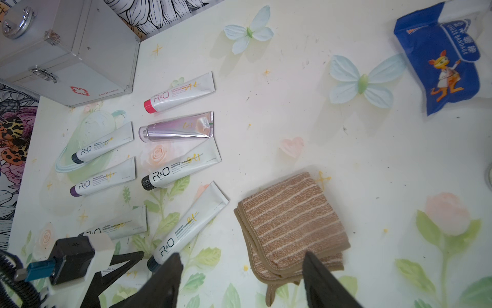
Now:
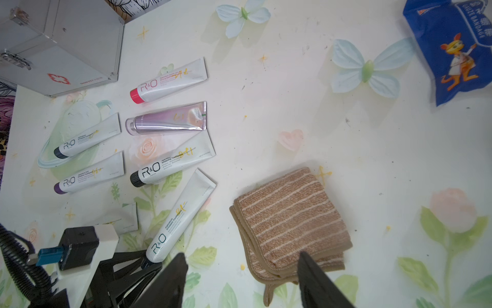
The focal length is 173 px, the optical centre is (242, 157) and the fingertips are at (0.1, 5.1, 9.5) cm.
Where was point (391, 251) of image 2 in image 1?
[389, 253]
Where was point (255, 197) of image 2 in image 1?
[258, 199]
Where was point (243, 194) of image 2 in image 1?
[247, 197]
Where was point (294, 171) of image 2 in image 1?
[295, 176]
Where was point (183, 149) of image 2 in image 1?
[191, 155]
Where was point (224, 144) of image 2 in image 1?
[229, 151]
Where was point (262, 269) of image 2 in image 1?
[264, 270]
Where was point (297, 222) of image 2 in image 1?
[298, 224]
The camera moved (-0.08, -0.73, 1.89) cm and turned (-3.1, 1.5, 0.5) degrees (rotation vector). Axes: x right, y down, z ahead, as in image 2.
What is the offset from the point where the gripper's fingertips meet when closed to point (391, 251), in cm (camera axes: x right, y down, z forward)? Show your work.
Same point in image 1: (389, 253)
Lens distortion: small
With the camera's turn undone = (389, 253) rotated by (3.1, -1.5, -0.5) degrees = (378, 238)
Shift in x = 378 - 391 = -13 px
Pixels from centre = 378 - 242 = 136 px
Depth = (focal length * move right - pixels from centre * move ahead) / shift = (173 * (-0.08) - 136 * 1.89) / (-13) = (-13.84 - 257.04) / (-13) = -270.88 / (-13) = 20.8 cm
Right of the camera ≈ 18.1 cm
Down from the camera ≈ 10.5 cm
Offset = (right, down, depth) - fingertips = (18.1, 10.5, 20.8) - (0.1, 5.1, 9.5) = (18.0, 5.4, 11.3) cm
Between the fingers? no
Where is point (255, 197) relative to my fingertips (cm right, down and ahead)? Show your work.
Same point in image 1: (258, 199)
Lens distortion: small
With the camera's turn undone = (258, 199) rotated by (3.1, -1.5, -0.5) degrees = (254, 189)
Shift in y = 189 - 197 = -8 px, too small to triangulate
Estimated depth ≈ 25.2 cm
Right of the camera ≈ 2.0 cm
Down from the camera ≈ 5.3 cm
Offset = (right, down, depth) - fingertips = (2.0, 5.3, 25.2) - (0.1, 5.1, 9.5) = (1.9, 0.2, 15.7) cm
Between the fingers? no
